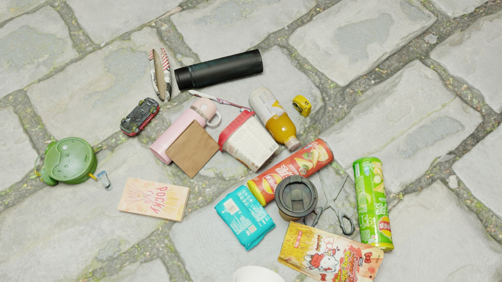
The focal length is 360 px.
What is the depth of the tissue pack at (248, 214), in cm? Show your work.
Edges: (228, 194), (262, 238)
Actual size across the line of sight ≈ 13.3 cm
Apparent size = sqrt((262 - 228)^2 + (238 - 194)^2) = 56 px
Depth = focal length * actual size / apparent size = 360 * 13.3 / 56 = 85.5 cm
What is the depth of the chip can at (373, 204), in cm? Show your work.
Edges: (366, 157), (380, 248)
Actual size across the line of sight ≈ 21.9 cm
Apparent size = sqrt((380 - 366)^2 + (248 - 157)^2) = 92 px
Depth = focal length * actual size / apparent size = 360 * 21.9 / 92 = 85.7 cm
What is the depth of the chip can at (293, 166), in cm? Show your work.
Edges: (253, 195), (328, 146)
Actual size across the line of sight ≈ 21.9 cm
Apparent size = sqrt((328 - 253)^2 + (195 - 146)^2) = 90 px
Depth = focal length * actual size / apparent size = 360 * 21.9 / 90 = 87.6 cm
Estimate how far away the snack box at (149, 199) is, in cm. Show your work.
Edges: (122, 193), (186, 205)
Actual size across the line of sight ≈ 15.9 cm
Apparent size = sqrt((186 - 122)^2 + (205 - 193)^2) = 65 px
Depth = focal length * actual size / apparent size = 360 * 15.9 / 65 = 88.1 cm
